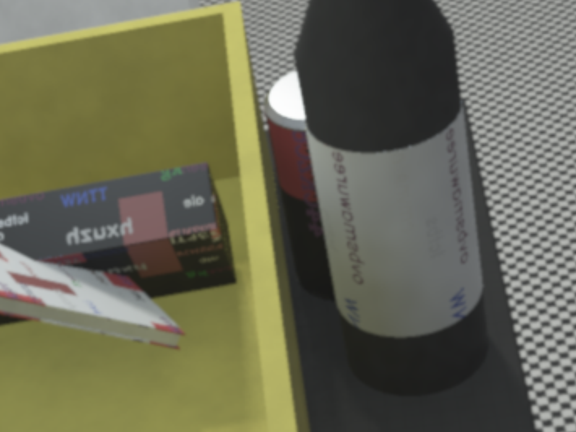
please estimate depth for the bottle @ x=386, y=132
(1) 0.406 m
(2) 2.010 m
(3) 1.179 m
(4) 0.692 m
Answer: 4
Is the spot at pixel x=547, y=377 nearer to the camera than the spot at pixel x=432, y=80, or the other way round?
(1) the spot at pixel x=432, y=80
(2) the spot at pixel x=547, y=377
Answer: 1
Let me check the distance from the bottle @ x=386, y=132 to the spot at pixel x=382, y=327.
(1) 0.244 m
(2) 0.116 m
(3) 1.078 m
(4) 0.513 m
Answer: 2
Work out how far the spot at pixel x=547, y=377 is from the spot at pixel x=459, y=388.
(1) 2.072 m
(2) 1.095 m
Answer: 2
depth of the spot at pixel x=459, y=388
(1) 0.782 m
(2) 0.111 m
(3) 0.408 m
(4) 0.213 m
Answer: 1
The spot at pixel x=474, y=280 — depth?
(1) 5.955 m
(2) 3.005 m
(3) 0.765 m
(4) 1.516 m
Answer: 3
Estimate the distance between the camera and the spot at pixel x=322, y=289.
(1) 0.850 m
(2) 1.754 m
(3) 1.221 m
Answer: 1
